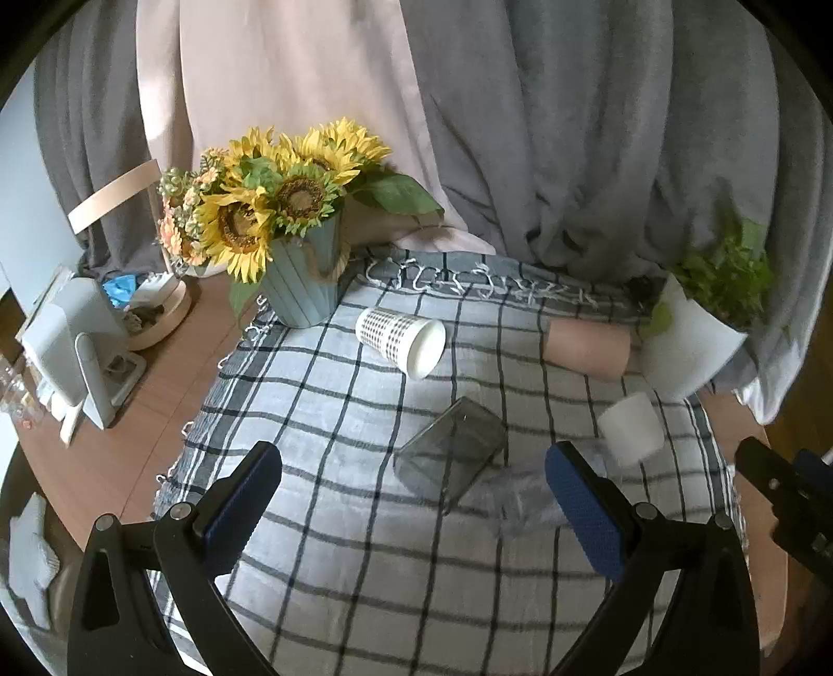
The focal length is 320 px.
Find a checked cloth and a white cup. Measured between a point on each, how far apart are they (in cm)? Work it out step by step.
Checked cloth: pixel (354, 576), depth: about 22.5 cm
White cup: pixel (412, 341), depth: about 33.2 cm
Offset across the image: about 21.2 cm
Depth offset = 33.2 - 22.5 = 10.7 cm
Straight-line distance = sqrt(offset across the image^2 + depth offset^2) = sqrt(21.2^2 + 10.7^2) = 23.7 cm
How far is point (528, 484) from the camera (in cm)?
22.3
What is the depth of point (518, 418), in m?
0.34
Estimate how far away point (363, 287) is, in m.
0.50
